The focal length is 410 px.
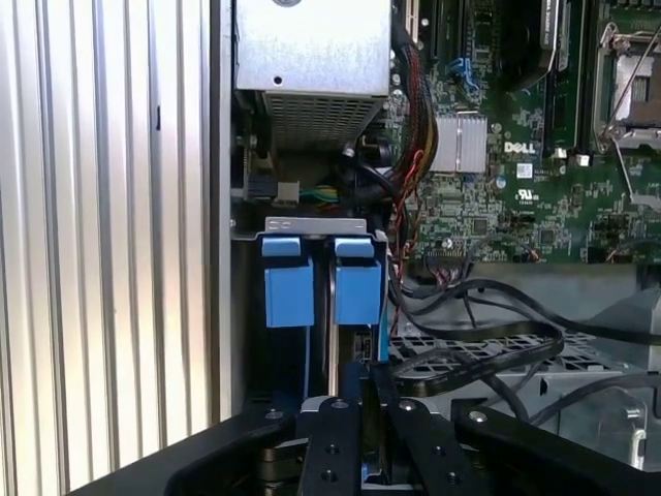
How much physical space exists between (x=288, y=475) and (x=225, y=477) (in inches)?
0.58

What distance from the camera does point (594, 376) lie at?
25.5 centimetres

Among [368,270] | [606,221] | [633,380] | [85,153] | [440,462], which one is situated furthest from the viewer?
[606,221]

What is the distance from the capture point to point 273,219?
0.176 m

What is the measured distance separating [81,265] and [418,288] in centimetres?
26.2

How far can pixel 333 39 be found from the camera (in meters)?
0.163

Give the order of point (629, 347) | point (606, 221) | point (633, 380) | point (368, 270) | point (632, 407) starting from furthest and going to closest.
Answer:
point (606, 221) → point (629, 347) → point (633, 380) → point (632, 407) → point (368, 270)

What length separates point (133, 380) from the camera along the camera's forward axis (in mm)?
324

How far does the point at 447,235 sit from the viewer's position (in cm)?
32.5

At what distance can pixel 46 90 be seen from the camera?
301 mm

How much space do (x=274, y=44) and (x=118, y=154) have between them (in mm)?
206

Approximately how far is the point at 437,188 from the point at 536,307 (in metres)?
0.132

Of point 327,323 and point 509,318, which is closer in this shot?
point 327,323

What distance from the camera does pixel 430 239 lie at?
12.76 inches

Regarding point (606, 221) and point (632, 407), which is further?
point (606, 221)

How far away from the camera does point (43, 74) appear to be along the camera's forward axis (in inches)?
11.81

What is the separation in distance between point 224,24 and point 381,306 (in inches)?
5.21

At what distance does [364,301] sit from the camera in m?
0.182

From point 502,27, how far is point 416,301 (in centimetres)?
22.0

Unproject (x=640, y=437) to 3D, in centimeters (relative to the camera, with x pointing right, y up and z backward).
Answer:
(15.1, -9.0, -19.7)

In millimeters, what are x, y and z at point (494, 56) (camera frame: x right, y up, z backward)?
(128, 154, -316)

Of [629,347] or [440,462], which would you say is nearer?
[440,462]

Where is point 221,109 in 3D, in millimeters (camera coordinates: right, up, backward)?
(-42, 56, -157)
